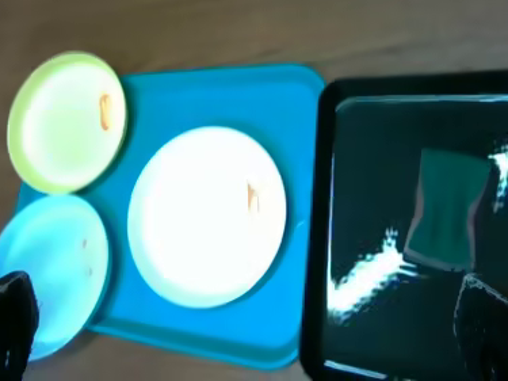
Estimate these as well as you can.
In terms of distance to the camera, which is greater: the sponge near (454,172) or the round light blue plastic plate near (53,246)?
the round light blue plastic plate
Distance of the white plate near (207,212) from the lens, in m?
approximately 0.478 meters
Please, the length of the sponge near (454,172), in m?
approximately 0.102 meters
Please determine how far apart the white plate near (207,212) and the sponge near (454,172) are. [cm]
approximately 24.8 centimeters
